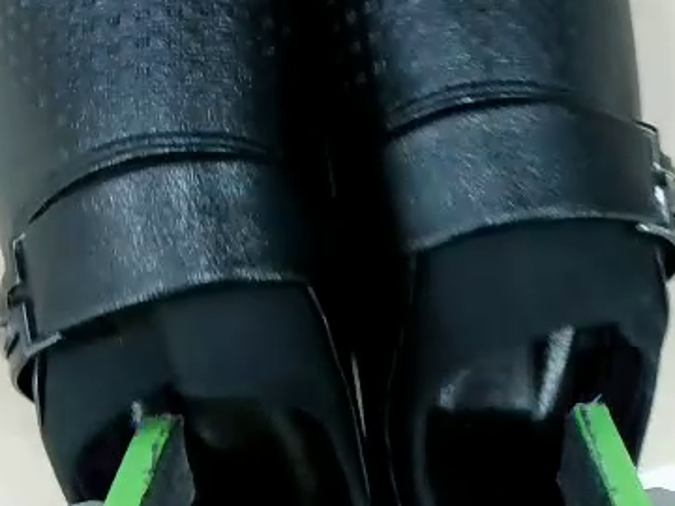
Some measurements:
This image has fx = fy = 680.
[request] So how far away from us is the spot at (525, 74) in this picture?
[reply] 11.6 centimeters
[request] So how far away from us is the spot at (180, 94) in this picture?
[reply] 11.4 centimeters
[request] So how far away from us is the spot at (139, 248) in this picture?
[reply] 10.9 centimeters
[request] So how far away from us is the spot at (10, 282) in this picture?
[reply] 12.7 centimeters
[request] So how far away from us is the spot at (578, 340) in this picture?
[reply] 11.5 centimeters
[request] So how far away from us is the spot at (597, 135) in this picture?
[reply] 11.7 centimeters
